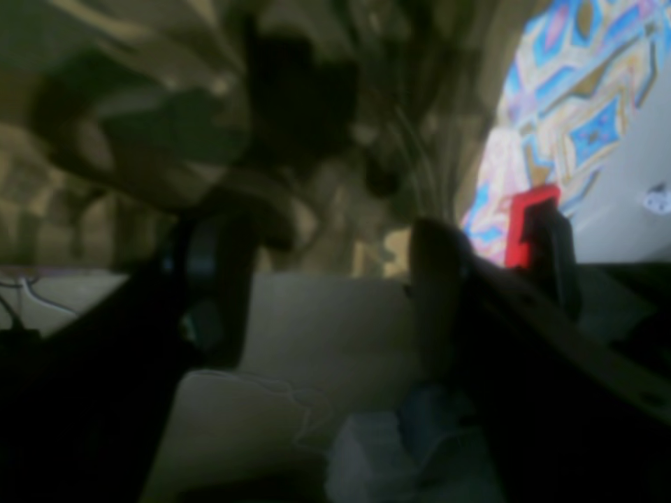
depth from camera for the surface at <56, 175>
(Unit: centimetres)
13.9 cm

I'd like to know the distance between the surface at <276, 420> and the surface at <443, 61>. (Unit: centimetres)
143.5 cm

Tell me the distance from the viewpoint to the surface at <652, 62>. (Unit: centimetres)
20.7 cm

